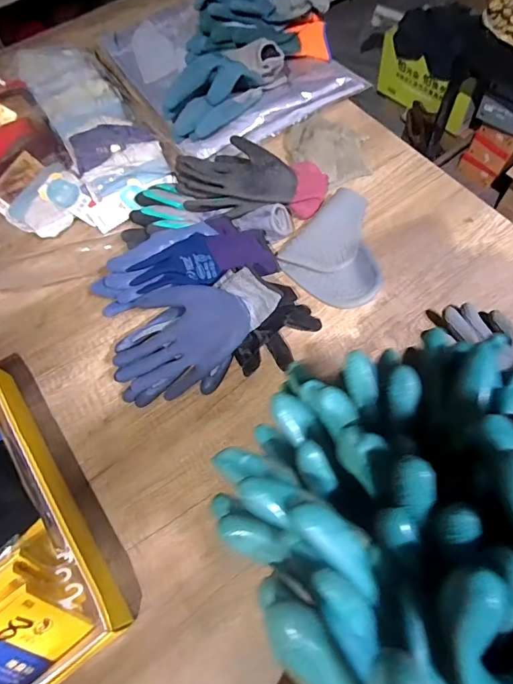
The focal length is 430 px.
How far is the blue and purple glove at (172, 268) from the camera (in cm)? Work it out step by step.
Edges: (91, 286), (266, 240)
Real span: about 24.7 cm
Apparent span = sqrt((266 - 91)^2 + (286 - 240)^2) = 181 px
Distance = focal length * real span / apparent span = 430 * 24.7 / 181 = 58.7 cm
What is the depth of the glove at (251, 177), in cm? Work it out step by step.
Edges: (174, 173), (328, 180)
Real span: about 23.2 cm
Apparent span = sqrt((328 - 174)^2 + (180 - 173)^2) = 154 px
Distance = focal length * real span / apparent span = 430 * 23.2 / 154 = 64.8 cm
